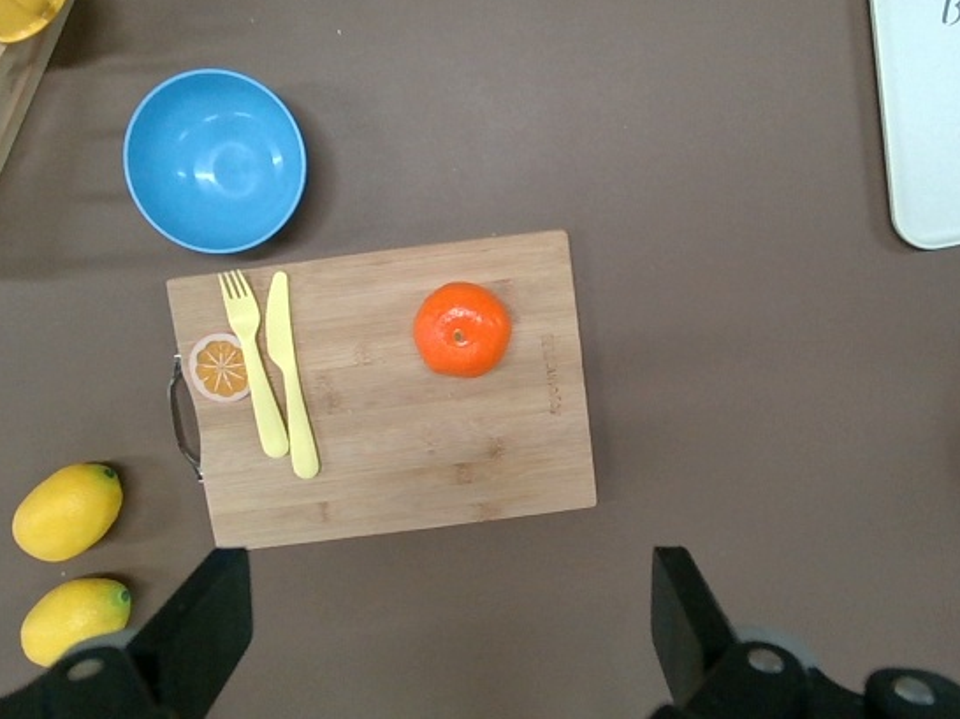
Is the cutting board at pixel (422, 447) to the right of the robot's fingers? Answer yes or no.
No.
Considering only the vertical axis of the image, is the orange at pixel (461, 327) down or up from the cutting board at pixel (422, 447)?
Up.
